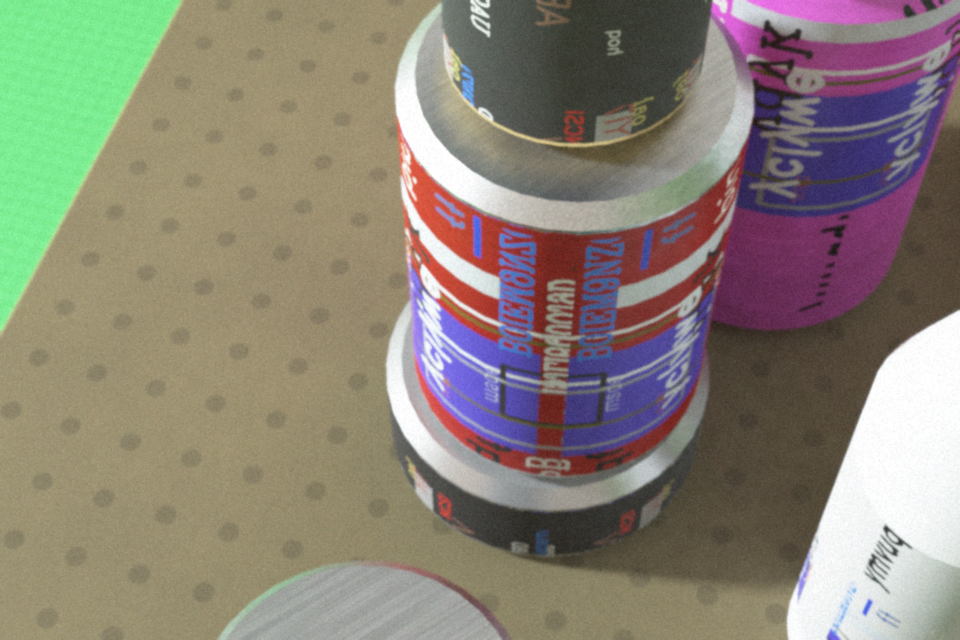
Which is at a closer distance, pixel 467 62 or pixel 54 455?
pixel 467 62

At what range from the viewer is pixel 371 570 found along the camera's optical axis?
0.991 ft

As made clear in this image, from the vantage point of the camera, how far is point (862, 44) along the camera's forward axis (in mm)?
365

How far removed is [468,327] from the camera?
35.7cm

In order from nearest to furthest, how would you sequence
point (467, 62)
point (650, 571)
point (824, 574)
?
point (467, 62) → point (824, 574) → point (650, 571)

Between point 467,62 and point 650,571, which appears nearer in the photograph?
point 467,62

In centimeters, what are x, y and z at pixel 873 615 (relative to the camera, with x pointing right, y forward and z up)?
(8.8, 36.2, -6.6)

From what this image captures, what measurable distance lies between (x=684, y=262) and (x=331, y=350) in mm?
157

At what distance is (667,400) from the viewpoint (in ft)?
1.27

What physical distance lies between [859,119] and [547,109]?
0.11m

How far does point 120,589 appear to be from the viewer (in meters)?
0.43

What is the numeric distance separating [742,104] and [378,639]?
12.9 cm

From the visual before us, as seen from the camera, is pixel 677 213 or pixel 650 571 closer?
pixel 677 213

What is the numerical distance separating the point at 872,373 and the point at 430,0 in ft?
0.64

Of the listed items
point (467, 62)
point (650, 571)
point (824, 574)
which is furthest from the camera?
point (650, 571)

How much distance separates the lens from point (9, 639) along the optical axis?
1.376 ft

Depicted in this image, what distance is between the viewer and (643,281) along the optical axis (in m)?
0.33

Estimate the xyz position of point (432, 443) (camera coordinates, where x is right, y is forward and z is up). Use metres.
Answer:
(-0.012, 0.411, -0.031)

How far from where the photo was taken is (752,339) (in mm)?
469

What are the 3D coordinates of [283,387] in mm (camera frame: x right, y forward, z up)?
(-56, 461, -19)

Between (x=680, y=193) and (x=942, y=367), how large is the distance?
60 mm

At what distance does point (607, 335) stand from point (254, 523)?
0.445 feet

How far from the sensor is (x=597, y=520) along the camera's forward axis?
0.41m
